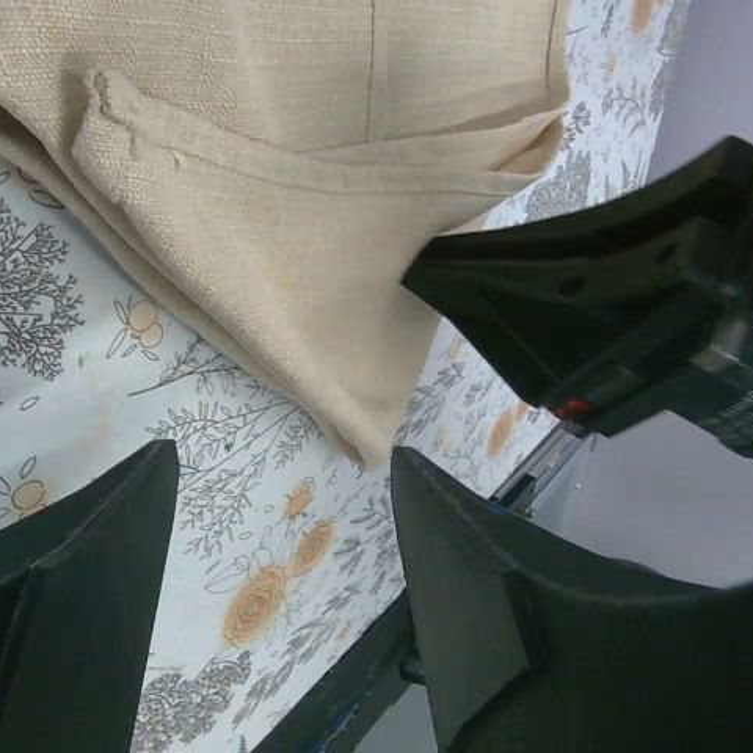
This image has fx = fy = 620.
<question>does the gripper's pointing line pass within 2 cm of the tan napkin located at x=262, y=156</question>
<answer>No</answer>
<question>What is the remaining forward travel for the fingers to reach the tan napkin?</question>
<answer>Approximately 7.9 cm</answer>
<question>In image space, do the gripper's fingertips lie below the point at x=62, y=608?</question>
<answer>No</answer>
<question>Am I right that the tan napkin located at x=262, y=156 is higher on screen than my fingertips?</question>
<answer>Yes</answer>
